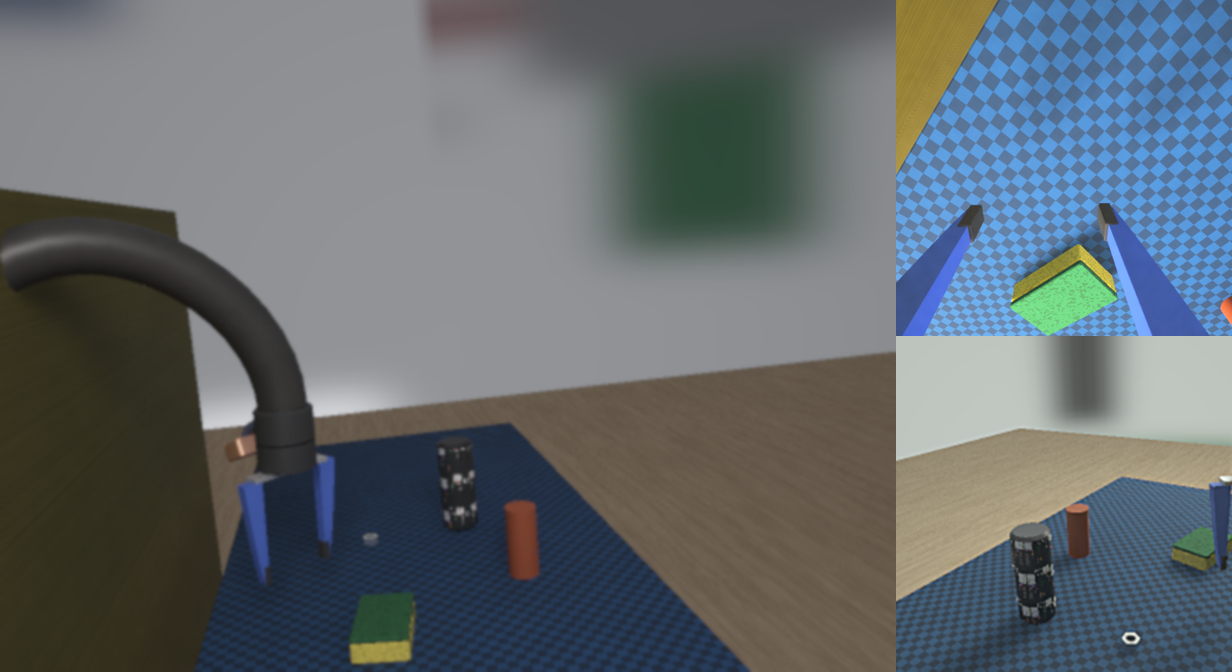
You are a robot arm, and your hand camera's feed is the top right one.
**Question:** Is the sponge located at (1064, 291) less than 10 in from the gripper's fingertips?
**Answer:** yes

